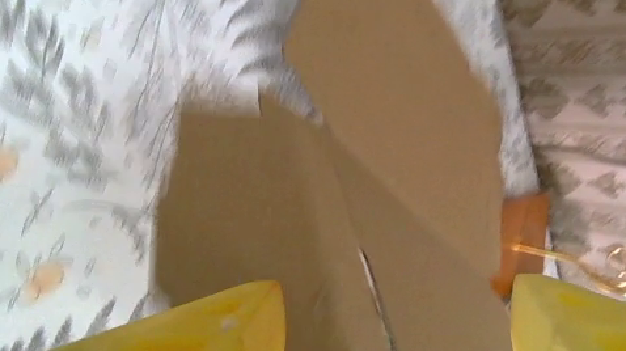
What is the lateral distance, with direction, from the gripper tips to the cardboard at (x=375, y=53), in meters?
left 0.015m
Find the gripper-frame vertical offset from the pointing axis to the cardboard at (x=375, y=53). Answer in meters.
down 0.066m
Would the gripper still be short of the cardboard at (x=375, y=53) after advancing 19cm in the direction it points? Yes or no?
yes
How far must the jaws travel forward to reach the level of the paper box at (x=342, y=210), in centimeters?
26.3cm
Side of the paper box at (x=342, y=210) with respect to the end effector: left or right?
left
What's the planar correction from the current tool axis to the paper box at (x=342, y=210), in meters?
left 0.040m; down 0.172m
